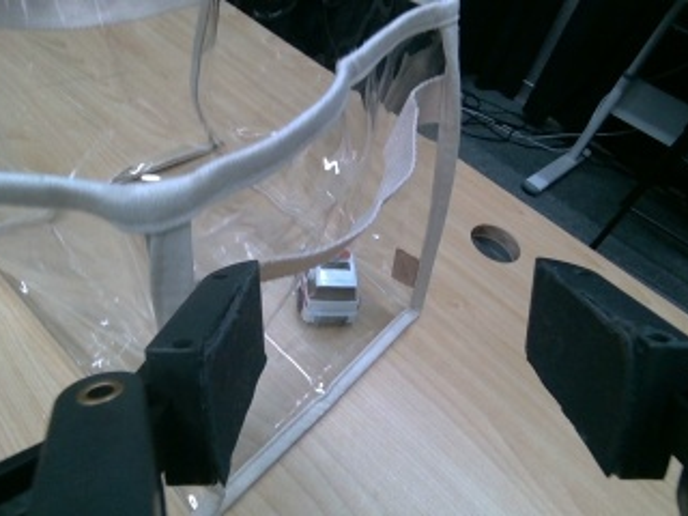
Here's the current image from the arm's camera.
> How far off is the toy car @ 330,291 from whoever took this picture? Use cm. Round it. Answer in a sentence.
It's 31 centimetres away.
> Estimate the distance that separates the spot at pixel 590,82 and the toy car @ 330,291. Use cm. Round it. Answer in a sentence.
They're about 202 centimetres apart.
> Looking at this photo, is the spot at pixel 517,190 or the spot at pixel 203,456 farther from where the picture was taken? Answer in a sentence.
The spot at pixel 517,190 is further.
